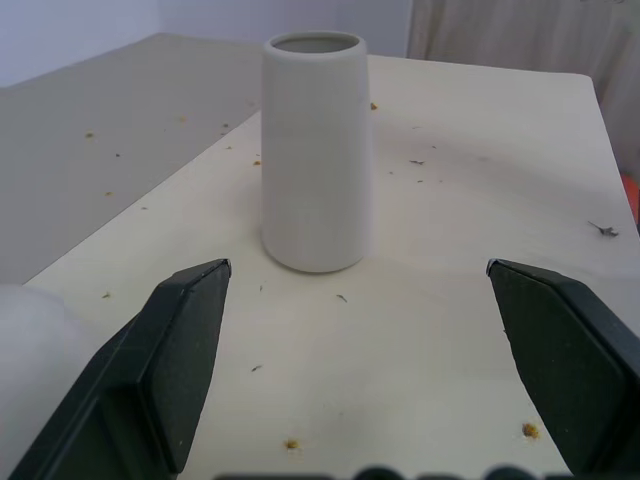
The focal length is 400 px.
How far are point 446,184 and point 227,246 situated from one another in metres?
0.20

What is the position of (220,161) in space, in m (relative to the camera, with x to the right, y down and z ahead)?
(-0.101, -0.082, 0.400)

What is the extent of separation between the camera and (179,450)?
69 mm

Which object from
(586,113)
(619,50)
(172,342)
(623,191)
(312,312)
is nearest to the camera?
(172,342)

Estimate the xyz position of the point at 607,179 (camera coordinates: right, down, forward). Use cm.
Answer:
(26.3, -5.8, 35.9)

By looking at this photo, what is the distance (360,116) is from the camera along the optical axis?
0.719ft

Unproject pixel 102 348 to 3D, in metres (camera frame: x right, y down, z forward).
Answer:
(-0.036, 0.018, 0.065)

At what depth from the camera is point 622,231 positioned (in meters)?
0.30

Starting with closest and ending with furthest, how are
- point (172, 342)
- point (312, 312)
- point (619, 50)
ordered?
point (172, 342) → point (312, 312) → point (619, 50)

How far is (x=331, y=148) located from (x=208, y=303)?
149mm

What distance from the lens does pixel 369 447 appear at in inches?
7.14

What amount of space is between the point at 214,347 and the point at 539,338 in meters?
0.07

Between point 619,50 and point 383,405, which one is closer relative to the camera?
point 383,405

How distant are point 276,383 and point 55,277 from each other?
0.18 meters

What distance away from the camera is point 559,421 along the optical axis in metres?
0.07

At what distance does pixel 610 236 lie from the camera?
0.30m

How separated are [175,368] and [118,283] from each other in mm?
226

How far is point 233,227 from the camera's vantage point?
0.31 meters

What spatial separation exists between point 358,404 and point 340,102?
0.15 meters

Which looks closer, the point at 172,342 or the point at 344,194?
the point at 172,342

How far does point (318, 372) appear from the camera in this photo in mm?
212

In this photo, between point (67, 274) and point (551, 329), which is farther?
point (67, 274)

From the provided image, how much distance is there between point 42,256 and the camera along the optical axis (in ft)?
0.95
